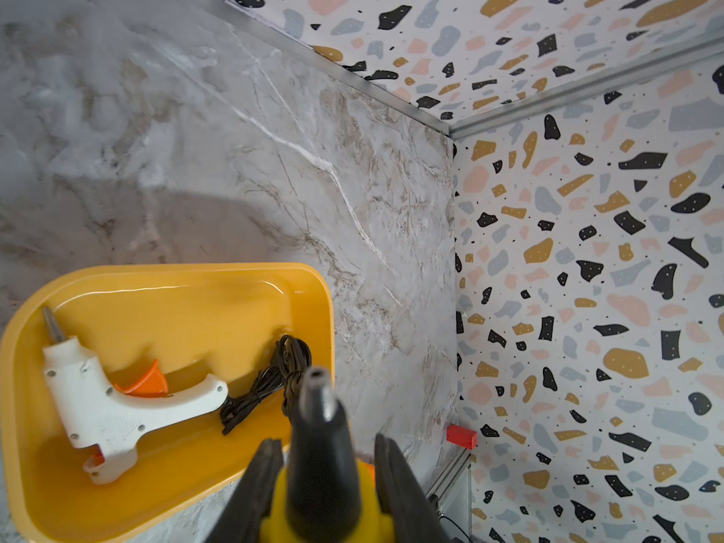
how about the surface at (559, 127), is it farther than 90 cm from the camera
No.

